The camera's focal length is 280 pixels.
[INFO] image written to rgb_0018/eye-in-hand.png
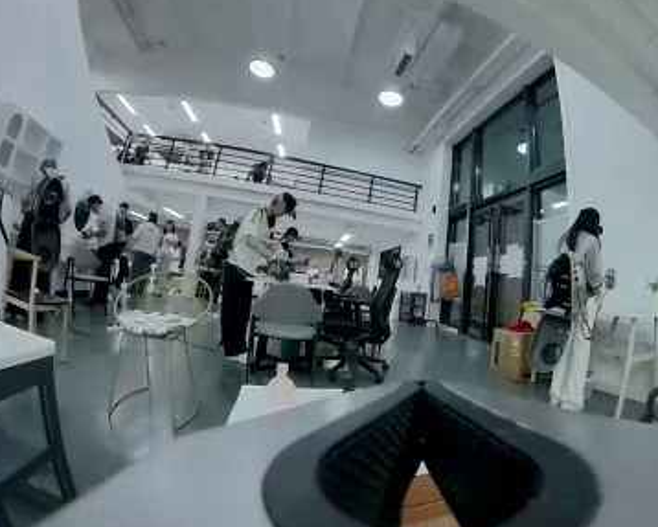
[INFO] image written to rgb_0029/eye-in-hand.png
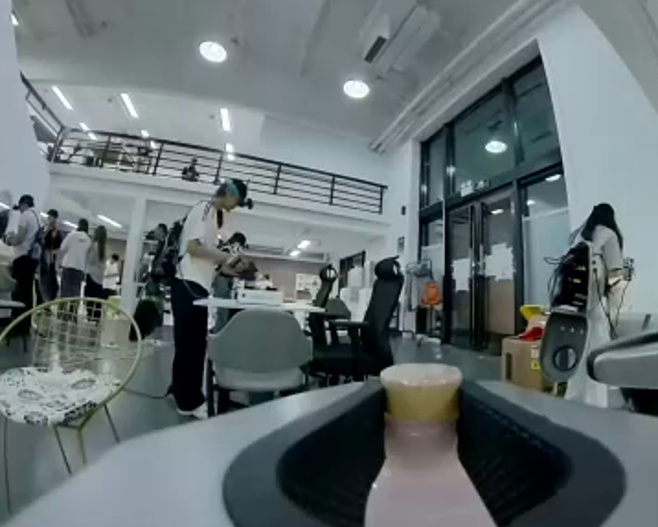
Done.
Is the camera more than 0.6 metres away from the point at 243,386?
Yes

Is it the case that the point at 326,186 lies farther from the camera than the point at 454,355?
Yes

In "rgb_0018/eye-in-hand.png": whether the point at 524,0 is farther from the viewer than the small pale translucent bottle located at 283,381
Yes

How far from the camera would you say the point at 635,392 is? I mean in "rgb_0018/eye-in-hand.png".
Looks like 1.33 metres.

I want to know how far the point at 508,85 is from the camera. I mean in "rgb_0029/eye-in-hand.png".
Roughly 3.48 metres from the viewpoint.

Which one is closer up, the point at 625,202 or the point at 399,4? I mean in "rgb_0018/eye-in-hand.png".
That would be the point at 625,202.

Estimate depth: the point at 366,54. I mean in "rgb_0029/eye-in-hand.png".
3.89 metres, roughly.

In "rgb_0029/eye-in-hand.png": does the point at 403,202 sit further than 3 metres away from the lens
Yes

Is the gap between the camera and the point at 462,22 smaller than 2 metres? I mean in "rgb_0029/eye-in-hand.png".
No

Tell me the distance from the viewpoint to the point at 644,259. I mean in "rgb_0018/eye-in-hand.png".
The depth is 1.41 metres.

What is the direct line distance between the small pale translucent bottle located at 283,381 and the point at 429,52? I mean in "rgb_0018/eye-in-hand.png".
I get 5.77 metres.

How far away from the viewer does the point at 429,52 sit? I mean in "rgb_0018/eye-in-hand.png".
I'd estimate 4.17 metres.

